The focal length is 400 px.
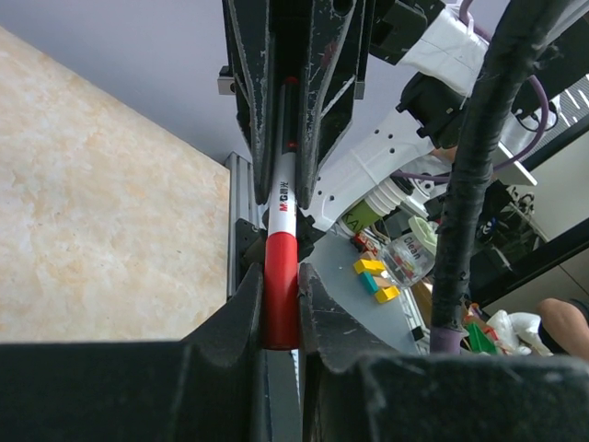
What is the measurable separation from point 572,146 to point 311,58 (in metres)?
5.210

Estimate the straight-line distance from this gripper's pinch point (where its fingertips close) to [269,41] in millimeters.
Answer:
93

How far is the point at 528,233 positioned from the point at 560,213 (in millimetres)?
387

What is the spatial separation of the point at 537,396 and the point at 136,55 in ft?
2.659

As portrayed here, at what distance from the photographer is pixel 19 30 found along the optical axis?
2.137ft

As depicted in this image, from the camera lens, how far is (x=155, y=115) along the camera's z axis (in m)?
0.795

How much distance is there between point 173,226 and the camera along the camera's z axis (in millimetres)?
599

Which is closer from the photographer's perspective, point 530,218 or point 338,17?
point 338,17

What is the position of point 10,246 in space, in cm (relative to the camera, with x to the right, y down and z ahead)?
(-29.5, 2.6, 40.1)

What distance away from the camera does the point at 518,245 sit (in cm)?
441.4

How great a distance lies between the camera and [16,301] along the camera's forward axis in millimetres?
372

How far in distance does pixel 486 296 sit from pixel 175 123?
4.283 metres

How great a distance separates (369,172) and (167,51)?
44.8cm

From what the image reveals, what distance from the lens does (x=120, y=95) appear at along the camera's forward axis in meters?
0.755

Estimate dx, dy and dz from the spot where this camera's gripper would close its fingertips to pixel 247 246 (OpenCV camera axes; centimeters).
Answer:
(-7.7, 2.4, 52.8)

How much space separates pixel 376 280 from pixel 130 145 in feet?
1.999

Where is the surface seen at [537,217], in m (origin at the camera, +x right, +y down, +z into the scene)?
(2.706, -0.035, 4.467)

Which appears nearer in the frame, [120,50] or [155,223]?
[155,223]

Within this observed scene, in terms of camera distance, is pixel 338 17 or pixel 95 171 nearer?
pixel 338 17

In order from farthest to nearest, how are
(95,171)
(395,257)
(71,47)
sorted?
(395,257)
(71,47)
(95,171)

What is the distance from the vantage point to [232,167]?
2.751ft

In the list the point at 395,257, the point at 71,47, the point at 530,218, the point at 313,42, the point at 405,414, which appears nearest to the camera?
the point at 405,414

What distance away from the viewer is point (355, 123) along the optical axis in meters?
0.866

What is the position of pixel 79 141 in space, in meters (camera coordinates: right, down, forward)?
(-0.314, -0.116, 0.569)

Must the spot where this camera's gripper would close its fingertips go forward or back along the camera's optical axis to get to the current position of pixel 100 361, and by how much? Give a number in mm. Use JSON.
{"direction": "back", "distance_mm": 115}

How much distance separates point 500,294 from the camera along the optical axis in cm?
422.6

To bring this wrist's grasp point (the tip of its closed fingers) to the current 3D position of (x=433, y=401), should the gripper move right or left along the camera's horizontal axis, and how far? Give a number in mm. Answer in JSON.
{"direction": "right", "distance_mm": 16}
